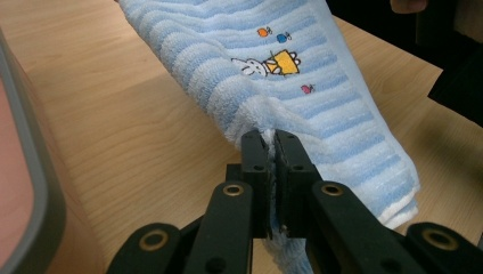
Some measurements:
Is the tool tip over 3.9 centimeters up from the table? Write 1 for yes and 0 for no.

1

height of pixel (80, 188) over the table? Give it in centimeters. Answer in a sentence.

Its height is 0.0 centimeters.

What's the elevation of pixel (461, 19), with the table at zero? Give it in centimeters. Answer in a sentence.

It's 10.4 centimeters up.

